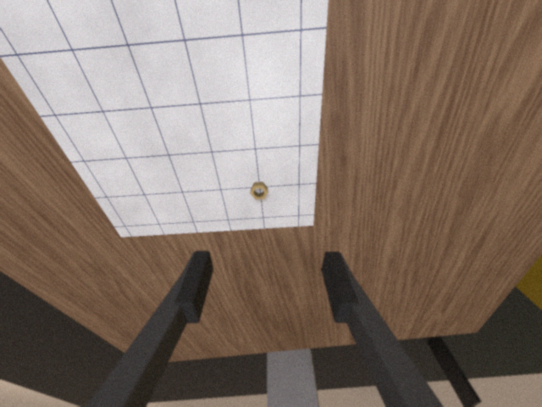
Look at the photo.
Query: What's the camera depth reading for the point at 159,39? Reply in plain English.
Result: The point at 159,39 sits 5.6 inches from the camera.
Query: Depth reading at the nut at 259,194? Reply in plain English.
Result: The camera depth at the nut at 259,194 is 8.3 inches.
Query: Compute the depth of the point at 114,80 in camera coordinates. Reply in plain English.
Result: From where the picture was taken, the point at 114,80 is about 6.1 inches away.
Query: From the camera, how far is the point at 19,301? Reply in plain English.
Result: The distance from the camera to the point at 19,301 comes out to 70.7 inches.
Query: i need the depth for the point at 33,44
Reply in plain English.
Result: Looking through the camera, the point at 33,44 is about 5.6 inches away.
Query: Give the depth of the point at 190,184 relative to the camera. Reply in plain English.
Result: Seen from the camera, the point at 190,184 lies at a depth of 8.2 inches.
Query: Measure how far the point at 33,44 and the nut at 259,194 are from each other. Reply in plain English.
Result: A straight line from the point at 33,44 to the nut at 259,194 would be 7.8 inches long.
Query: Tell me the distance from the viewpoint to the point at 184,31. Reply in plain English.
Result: The depth of the point at 184,31 is 5.5 inches.
